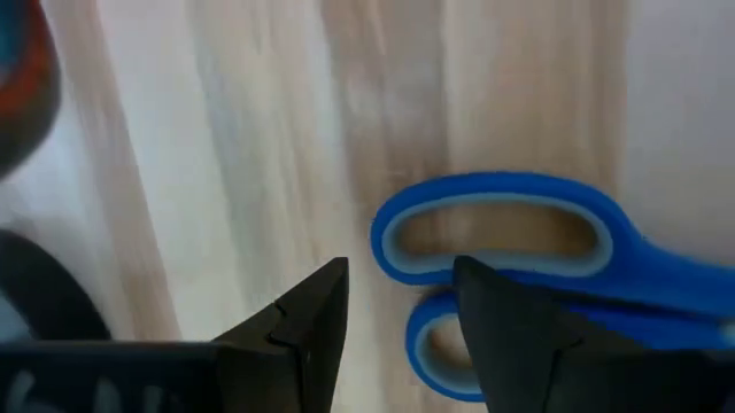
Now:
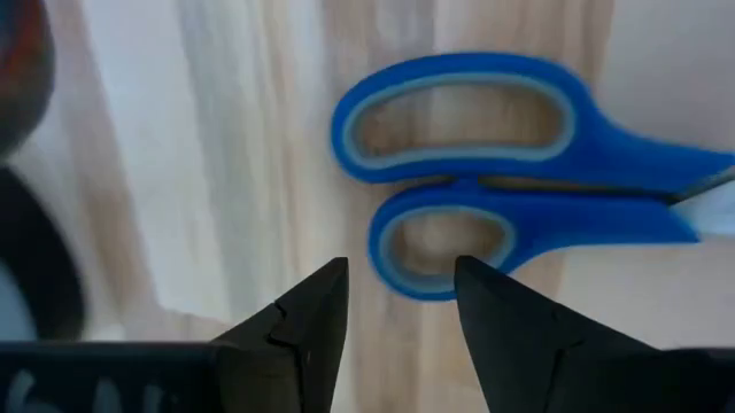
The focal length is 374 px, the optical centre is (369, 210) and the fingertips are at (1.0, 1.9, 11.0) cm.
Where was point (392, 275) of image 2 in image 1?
[427, 375]
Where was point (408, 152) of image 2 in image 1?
[444, 264]
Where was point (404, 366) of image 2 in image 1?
out of view
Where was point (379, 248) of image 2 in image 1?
[416, 348]
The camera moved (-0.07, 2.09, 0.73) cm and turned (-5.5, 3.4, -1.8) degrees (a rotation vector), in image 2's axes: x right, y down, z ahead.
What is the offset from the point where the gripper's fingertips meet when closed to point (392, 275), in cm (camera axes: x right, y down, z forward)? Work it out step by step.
In image 1: (427, 375)
Lens distortion: small
With the camera's turn undone = (427, 375) rotated by (5.5, -3.4, 1.8) degrees = (398, 334)
Shift in y = 334 - 275 = 59 px
Pixels from centre = 334 - 210 = 124 px
Depth = (focal length · move down - pixels from centre · move ahead) / shift = (374 · 2.09 - 124 · 0.73) / 59 = (781.66 - 90.52) / 59 = 691.14 / 59 = 11.7 cm
Right of the camera = (x - centre x) · depth / focal length = (392 - 369) · 11.7 / 374 = 0.7 cm
Down from the camera = (y - centre y) · depth / focal length = (275 - 210) · 11.7 / 374 = 2.0 cm
From the fingertips = (right, down, depth) - fingertips = (0.7, 2.0, 11.7) - (1.0, 1.9, 11.0) = (-0.3, 0.1, 0.7) cm
Is that point where the fingertips would close? maybe
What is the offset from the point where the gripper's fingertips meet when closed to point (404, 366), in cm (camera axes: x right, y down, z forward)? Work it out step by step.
In image 1: out of view, so can't triangulate
Estimated depth ≈ 15.2 cm
Right of the camera = (x - centre x) · depth / focal length = (404 - 369) · 15.2 / 374 = 1.4 cm
Down from the camera = (y - centre y) · depth / focal length = (366 - 210) · 15.2 / 374 = 6.3 cm
From the fingertips = (right, down, depth) - fingertips = (1.4, 6.3, 15.2) - (1.0, 1.9, 11.0) = (0.4, 4.4, 4.2) cm
Is that point where the fingertips would close? no
